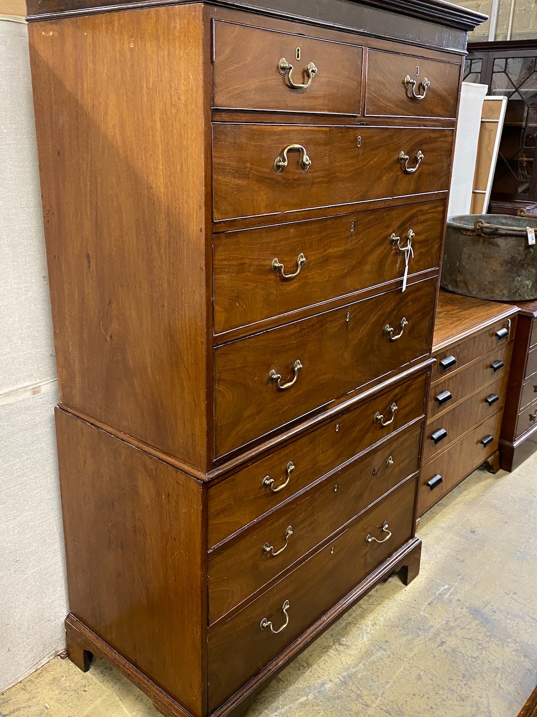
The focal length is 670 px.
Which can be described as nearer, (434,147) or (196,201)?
(196,201)

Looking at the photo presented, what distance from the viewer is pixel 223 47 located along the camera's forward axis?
3.63ft

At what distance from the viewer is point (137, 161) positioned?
48.4 inches

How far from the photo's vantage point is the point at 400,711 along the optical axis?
1.76 m

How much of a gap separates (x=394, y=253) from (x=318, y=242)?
0.35 metres

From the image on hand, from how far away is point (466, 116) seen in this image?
3.15m

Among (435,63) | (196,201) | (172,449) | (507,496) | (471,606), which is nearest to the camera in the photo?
(196,201)

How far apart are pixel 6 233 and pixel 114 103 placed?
16.9 inches

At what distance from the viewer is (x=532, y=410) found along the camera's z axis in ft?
10.0

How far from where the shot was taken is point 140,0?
1137 millimetres

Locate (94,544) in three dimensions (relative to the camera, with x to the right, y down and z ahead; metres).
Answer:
(-0.43, 0.45, 1.65)

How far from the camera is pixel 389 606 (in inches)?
84.2

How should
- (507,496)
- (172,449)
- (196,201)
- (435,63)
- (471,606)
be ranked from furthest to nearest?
(507,496) → (471,606) → (435,63) → (172,449) → (196,201)

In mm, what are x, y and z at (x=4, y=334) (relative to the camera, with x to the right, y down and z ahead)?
(-607, -55, 1538)

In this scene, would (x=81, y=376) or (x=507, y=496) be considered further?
(x=507, y=496)

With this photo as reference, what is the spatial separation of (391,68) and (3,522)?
55.7 inches

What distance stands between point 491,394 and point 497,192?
7.75 ft

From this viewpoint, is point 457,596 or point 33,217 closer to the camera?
point 33,217

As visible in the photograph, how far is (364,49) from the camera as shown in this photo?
1.42m

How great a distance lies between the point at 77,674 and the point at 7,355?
0.90 m

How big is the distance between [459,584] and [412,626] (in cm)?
29

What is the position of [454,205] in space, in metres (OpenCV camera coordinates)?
(0.93, -0.77, 3.34)

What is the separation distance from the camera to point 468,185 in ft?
11.1
